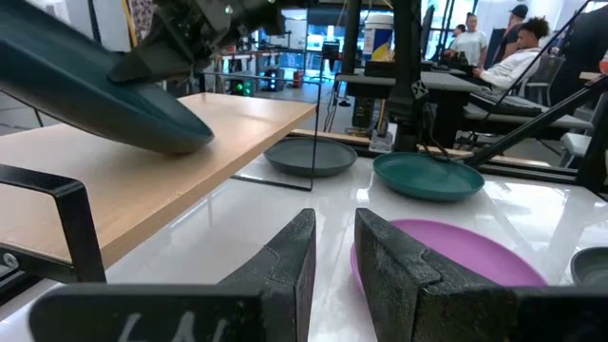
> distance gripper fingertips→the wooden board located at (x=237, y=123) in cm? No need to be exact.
roughly 26 centimeters
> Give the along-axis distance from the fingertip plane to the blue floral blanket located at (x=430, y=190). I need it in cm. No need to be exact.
I can't tell, because I don't see any blue floral blanket.
